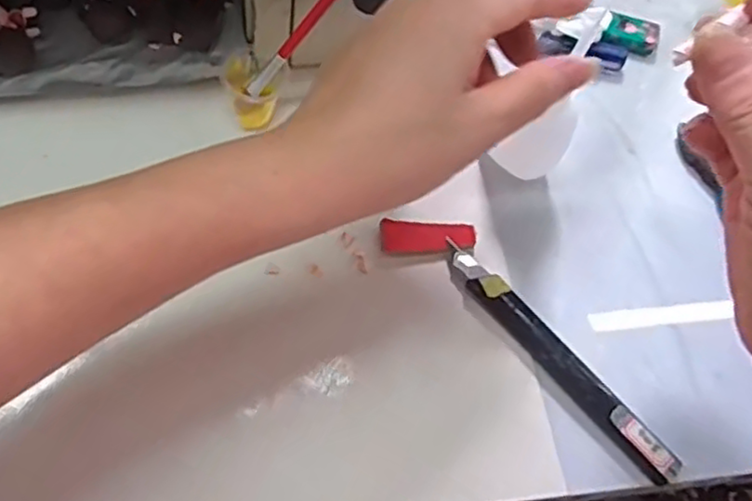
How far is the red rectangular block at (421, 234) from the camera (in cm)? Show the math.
Edge pixels: (380, 237), (476, 237)
Actual size across the line of sight ≈ 5.1 cm
Size in the image = 476 - 380 = 96 px
Focal length ≈ 670 px
Depth = focal length × actual size / size in the image = 670 × 5.1 / 96 = 35.6 cm
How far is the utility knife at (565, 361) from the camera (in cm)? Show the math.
Edge pixels: (450, 253), (670, 480)
Actual size across the line of sight ≈ 15.3 cm
Size in the image = √((670 - 450)² + (480 - 253)²) = 316 px
Depth = focal length × actual size / size in the image = 670 × 15.3 / 316 = 32.4 cm
